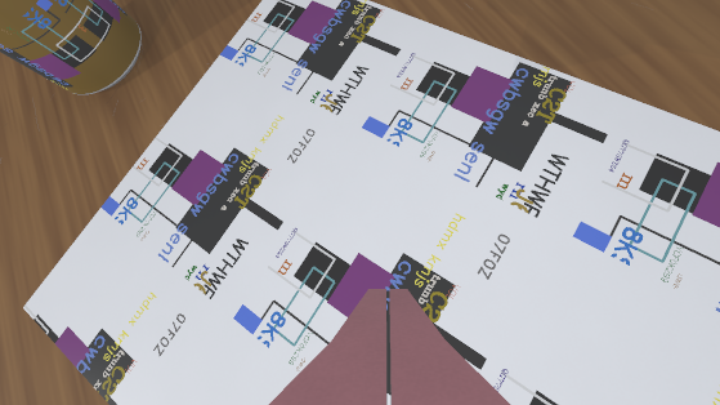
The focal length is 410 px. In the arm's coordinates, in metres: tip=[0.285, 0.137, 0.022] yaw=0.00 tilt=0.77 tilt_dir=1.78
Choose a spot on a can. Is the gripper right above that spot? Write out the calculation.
Can: at (41, 3)
Where the gripper would land, going straight down: (417, 313)
Gap right in the image ≈ -0.150 m
Gap up in the image ≈ 0.125 m
Image right, in the arm's axes = (cos(yaw), sin(yaw)) = (cos(0.00), sin(0.00)) = (1.000, 0.000)
Image up, in the arm's axes = (-sin(yaw), cos(yaw)) = (0.000, 1.000)
Move = gap right * image right + gap up * image up = -0.150 * (1.000, 0.000) + 0.125 * (0.000, 1.000) = (-0.150, 0.125) m
Target = tip + move = (0.285, 0.137) + (-0.150, 0.125) = (0.135, 0.262) m
Distance to move = sqrt((-0.150)^2 + 0.125^2) = 0.195 m
Lined up (within 0.02 m)? 0.195 >= 0.02, so no
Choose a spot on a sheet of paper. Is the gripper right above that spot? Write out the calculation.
Sheet of paper: at (456, 204)
Where the gripper would land, going straight down: (417, 313)
Gap right in the image ≈ 0.017 m
Gap up in the image ≈ 0.040 m
Image right, in the arm's axes = (cos(yaw), sin(yaw)) = (cos(0.00), sin(0.00)) = (1.000, 0.000)
Image up, in the arm's axes = (-sin(yaw), cos(yaw)) = (0.000, 1.000)
Move = gap right * image right + gap up * image up = 0.017 * (1.000, 0.000) + 0.040 * (0.000, 1.000) = (0.017, 0.040) m
Target = tip + move = (0.285, 0.137) + (0.017, 0.040) = (0.302, 0.177) m
Distance to move = sqrt(0.017^2 + 0.040^2) = 0.043 m
Lined up (within 0.02 m)? 0.043 >= 0.02, so no
